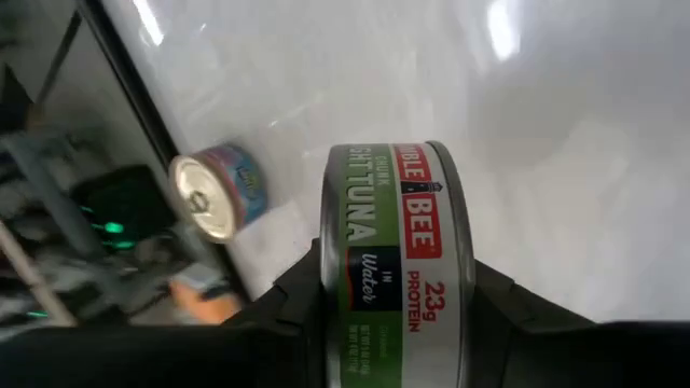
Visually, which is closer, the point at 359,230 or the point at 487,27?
the point at 359,230

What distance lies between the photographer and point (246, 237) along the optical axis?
38.5cm

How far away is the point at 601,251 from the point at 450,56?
0.137 meters

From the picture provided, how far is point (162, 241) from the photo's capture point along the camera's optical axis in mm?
2525

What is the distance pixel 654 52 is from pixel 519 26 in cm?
5.8

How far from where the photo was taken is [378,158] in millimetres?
92

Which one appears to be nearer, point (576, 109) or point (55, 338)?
point (55, 338)

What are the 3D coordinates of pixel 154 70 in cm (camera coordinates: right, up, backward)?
(-20.9, 13.7, -37.5)

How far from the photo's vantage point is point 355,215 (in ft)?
0.257

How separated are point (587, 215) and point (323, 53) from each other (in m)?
0.193

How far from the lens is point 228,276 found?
1.374 ft

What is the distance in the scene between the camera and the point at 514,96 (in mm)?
187

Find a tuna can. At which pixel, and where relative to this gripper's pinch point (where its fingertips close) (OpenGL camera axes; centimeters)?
(394, 248), offset (0.0, 0.8, 3.6)

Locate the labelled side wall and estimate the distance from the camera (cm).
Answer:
(394, 322), 7.1 cm

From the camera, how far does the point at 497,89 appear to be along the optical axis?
191 millimetres

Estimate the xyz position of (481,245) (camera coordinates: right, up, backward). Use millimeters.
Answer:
(87, -32, -229)

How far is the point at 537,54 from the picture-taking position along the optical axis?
0.573 ft

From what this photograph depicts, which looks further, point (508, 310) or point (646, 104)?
point (646, 104)

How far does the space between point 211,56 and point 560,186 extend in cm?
29.7
